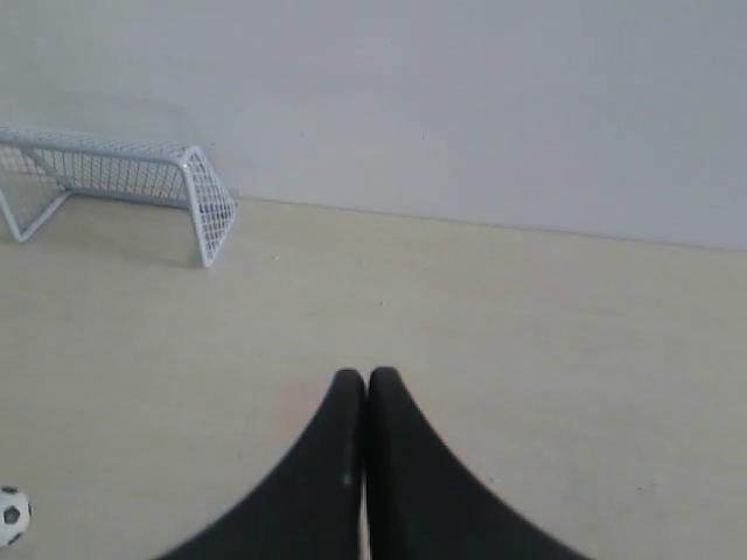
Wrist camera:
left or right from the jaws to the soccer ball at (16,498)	left
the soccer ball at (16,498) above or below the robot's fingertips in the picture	below
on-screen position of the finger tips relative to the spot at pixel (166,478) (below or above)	above
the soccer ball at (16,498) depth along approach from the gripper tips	19.6 centimeters
